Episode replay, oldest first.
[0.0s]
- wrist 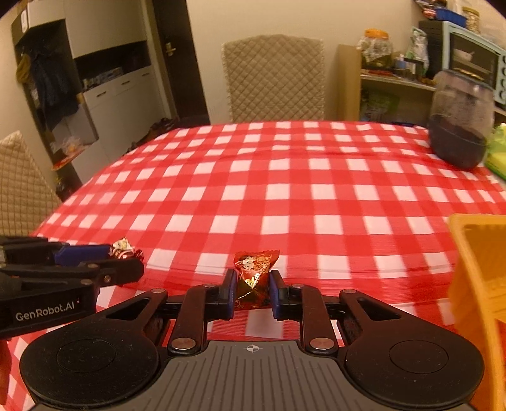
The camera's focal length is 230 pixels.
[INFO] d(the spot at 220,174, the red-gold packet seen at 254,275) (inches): 8
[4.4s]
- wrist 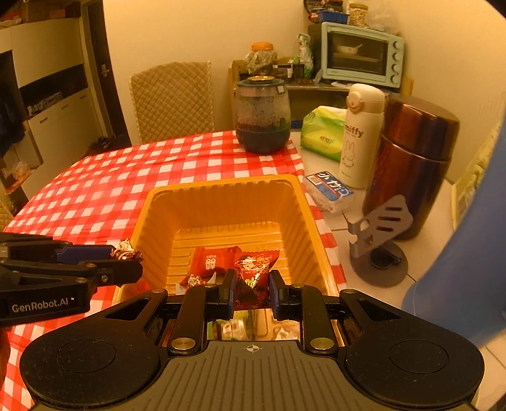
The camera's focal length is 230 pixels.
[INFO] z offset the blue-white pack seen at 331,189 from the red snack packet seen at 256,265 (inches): 8
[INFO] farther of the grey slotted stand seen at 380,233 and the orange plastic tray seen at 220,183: orange plastic tray
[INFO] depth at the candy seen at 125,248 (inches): 7
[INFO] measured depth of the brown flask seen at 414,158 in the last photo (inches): 9
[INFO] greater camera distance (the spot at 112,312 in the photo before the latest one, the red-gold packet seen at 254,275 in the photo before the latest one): red-gold packet seen at 254,275 in the photo before the latest one
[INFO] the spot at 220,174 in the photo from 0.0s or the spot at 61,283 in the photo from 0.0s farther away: spot at 220,174 in the photo from 0.0s
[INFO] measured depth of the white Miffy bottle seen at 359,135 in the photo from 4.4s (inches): 13
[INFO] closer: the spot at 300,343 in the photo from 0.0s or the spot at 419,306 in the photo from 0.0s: spot at 300,343 in the photo from 0.0s
